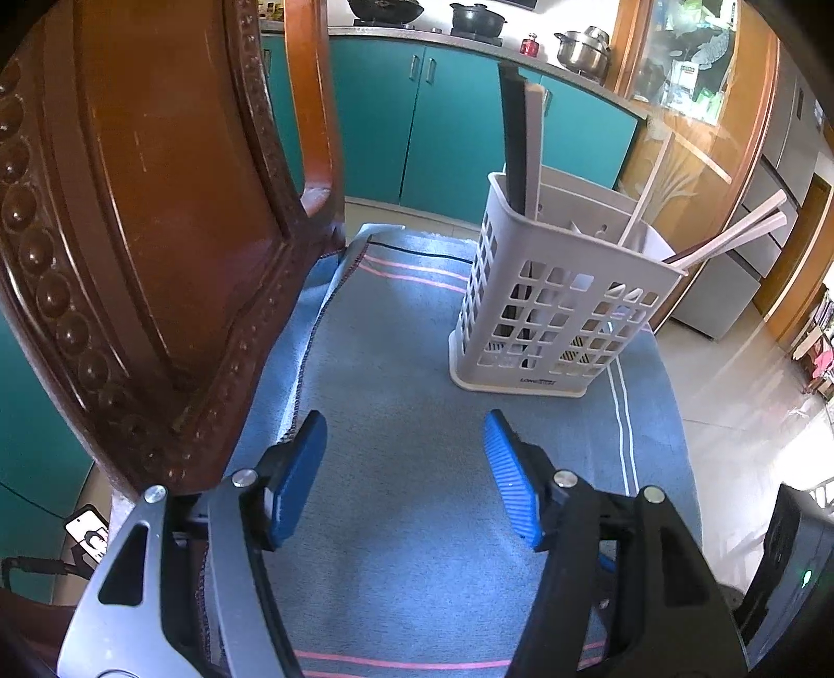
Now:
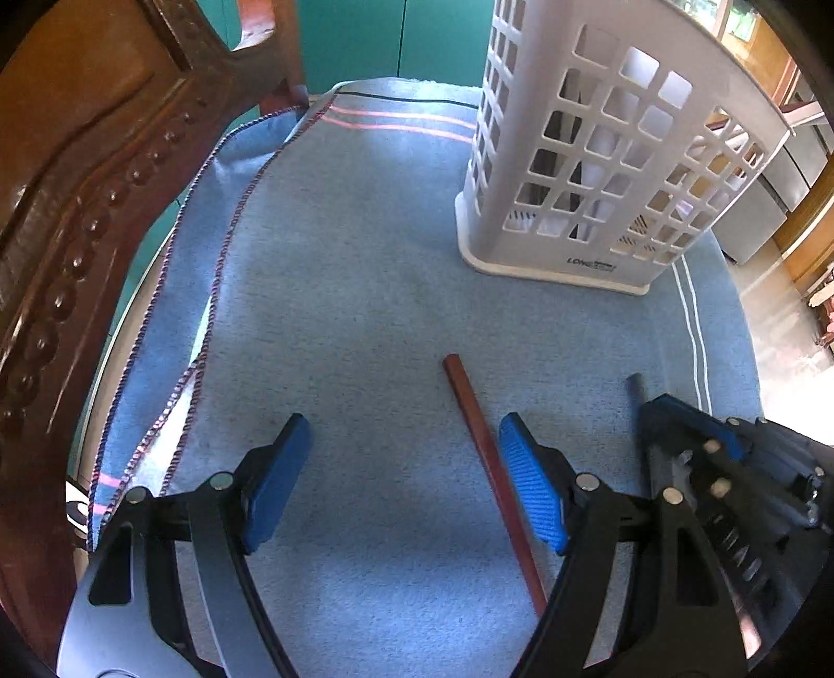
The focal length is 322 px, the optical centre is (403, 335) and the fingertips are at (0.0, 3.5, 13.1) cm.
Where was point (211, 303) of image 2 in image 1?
[295, 399]
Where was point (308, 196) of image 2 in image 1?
[354, 332]
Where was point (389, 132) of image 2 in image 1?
[406, 282]
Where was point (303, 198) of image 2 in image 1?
[351, 333]
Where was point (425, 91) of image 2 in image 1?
[432, 246]
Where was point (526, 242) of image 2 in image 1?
[492, 371]
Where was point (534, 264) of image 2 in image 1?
[498, 384]
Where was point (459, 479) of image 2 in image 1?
[449, 512]
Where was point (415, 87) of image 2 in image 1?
[425, 242]
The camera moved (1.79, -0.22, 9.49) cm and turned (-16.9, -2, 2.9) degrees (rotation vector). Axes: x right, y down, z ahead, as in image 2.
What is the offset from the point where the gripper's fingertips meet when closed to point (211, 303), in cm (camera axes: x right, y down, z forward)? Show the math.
In image 1: (295, 399)
Lens distortion: too large to triangulate
Depth ≈ 12.6 cm
Right of the camera ≈ -8.7 cm
Down from the camera ≈ -1.4 cm
Offset = (right, down, depth) − fingertips = (-8.7, -1.4, 12.6) − (0.0, 3.5, 13.1) = (-8.7, -4.9, -0.5) cm
Is that point where the fingertips would close? no
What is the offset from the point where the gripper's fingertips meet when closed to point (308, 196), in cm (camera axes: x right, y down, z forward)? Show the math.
In image 1: (354, 332)
Lens distortion: too large to triangulate
Depth ≈ 15.7 cm
Right of the camera ≈ -5.1 cm
Down from the camera ≈ -7.5 cm
Offset = (right, down, depth) − fingertips = (-5.1, -7.5, 15.7) − (0.0, 3.5, 13.1) = (-5.1, -11.0, 2.6) cm
Is that point where the fingertips would close? no
